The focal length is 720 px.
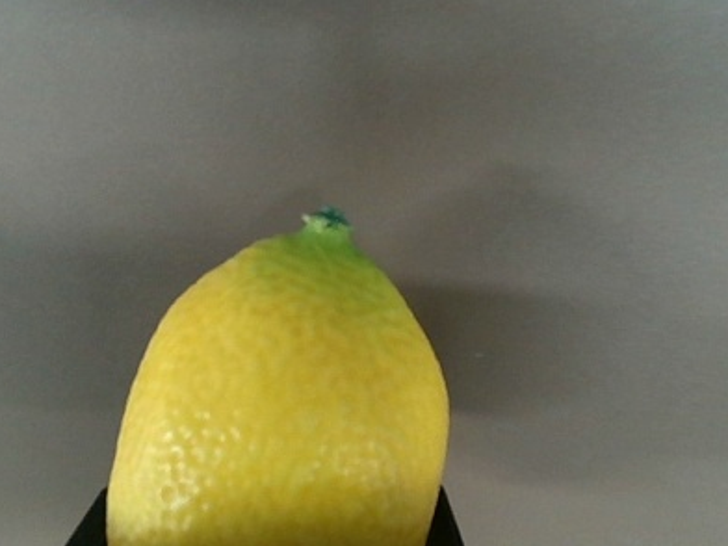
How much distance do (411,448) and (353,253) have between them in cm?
4.3

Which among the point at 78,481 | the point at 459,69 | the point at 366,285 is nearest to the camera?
the point at 366,285

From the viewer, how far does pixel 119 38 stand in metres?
0.167

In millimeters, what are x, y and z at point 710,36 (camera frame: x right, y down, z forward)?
(68, -47, 144)

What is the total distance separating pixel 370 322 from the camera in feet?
0.418

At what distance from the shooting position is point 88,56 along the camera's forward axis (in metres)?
0.171

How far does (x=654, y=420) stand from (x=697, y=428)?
0.010m

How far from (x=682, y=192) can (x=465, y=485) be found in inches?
4.02

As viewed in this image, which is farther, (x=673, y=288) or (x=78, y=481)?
(x=78, y=481)

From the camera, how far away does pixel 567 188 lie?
16.4 cm

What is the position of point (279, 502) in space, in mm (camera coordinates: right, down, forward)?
(-13, 35, 111)

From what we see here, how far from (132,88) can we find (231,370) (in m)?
0.091

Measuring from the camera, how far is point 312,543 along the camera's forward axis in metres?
0.112

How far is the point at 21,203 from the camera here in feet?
0.643

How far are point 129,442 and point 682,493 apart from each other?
14.7 cm

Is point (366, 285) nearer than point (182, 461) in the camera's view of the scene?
No

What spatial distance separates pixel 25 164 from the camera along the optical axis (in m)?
0.190

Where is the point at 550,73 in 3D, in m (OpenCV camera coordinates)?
(0.039, -0.042, 0.152)

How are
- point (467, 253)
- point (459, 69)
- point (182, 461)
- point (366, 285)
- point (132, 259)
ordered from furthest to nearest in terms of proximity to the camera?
point (132, 259) → point (467, 253) → point (459, 69) → point (366, 285) → point (182, 461)

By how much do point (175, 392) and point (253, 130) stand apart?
0.249 ft

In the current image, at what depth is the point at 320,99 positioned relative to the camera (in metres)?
0.165

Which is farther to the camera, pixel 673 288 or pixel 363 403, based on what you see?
pixel 673 288

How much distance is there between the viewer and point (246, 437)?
0.112 metres
